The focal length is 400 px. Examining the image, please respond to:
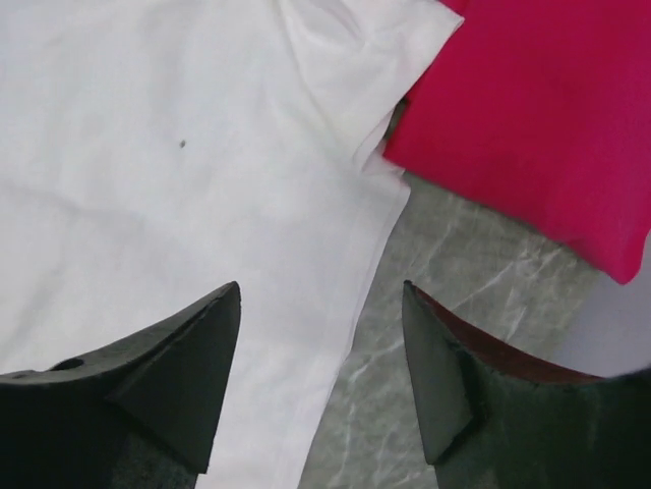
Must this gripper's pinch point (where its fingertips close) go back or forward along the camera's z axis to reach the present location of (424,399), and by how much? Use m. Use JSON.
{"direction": "back", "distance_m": 0.036}

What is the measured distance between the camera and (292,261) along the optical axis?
27.4 centimetres

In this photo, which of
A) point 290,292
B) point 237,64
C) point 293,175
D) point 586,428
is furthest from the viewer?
point 290,292

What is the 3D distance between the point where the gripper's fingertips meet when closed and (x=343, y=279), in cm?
14.0

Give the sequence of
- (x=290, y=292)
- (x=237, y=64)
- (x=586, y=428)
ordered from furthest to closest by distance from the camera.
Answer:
(x=290, y=292) → (x=237, y=64) → (x=586, y=428)

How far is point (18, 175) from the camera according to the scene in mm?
219

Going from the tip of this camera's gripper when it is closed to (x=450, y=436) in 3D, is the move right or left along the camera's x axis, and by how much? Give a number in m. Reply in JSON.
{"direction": "right", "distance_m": 0.031}

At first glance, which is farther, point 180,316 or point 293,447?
point 293,447

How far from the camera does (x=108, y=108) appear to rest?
221 millimetres

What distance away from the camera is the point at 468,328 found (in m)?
0.10

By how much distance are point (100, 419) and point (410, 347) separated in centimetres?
9.5

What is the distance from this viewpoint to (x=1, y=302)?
0.23m

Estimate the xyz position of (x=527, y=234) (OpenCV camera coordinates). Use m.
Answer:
(0.155, -0.006, 0.318)

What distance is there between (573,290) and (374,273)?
19.0cm

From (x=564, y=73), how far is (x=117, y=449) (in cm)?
29.1

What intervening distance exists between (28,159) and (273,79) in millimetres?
143

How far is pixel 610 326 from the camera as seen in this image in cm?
35.5

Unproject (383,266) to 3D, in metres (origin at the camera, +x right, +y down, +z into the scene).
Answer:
(0.037, 0.017, 0.294)

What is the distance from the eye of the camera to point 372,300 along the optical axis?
299 mm

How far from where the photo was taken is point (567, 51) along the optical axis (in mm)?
243

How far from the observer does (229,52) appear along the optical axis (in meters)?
0.23

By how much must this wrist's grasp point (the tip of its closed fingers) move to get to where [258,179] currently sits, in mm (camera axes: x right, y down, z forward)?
(-42, -58, 104)

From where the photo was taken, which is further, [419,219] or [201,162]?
[419,219]

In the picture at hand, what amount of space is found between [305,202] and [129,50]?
0.429 ft

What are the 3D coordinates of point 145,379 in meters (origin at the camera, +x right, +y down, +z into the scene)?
(-0.036, 0.027, 0.077)

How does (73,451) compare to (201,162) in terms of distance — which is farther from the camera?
(201,162)

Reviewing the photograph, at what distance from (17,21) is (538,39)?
0.934ft
